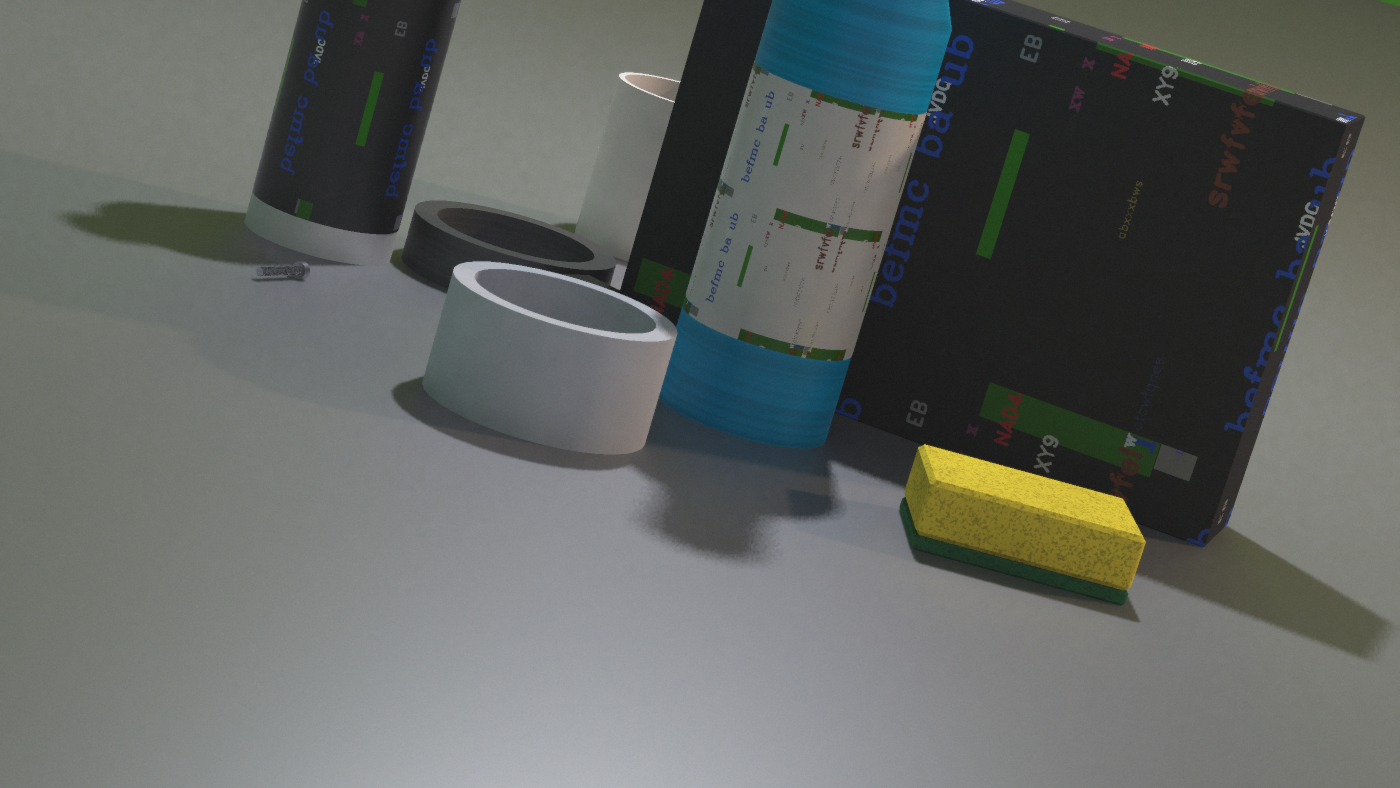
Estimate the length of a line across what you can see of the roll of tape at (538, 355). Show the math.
True size ~ 9.2 cm
Edges: (438, 327), (660, 390)
Apparent size = sqrt((660 - 438)**2 + (390 - 327)**2) = 231 px
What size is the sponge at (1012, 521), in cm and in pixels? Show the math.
True size ~ 9.9 cm
Edges: (904, 492), (1140, 557)
Apparent size = sqrt((1140 - 904)**2 + (557 - 492)**2) = 245 px
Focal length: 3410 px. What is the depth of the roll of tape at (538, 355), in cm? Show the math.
Depth = focal length * true size / apparent size = 3410 * 9.2 / 231 = 135.8 cm
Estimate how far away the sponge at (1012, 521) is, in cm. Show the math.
Depth = focal length * true size / apparent size = 3410 * 9.9 / 245 = 137.8 cm
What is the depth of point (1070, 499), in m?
1.376
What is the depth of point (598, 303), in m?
1.411
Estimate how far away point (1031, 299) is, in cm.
149.8
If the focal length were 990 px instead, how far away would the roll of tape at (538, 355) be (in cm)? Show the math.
Depth = focal length * true size / apparent size = 990 * 9.2 / 231 = 39.4 cm
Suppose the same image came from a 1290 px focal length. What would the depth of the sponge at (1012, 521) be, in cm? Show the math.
Depth = focal length * true size / apparent size = 1290 * 9.9 / 245 = 52.1 cm
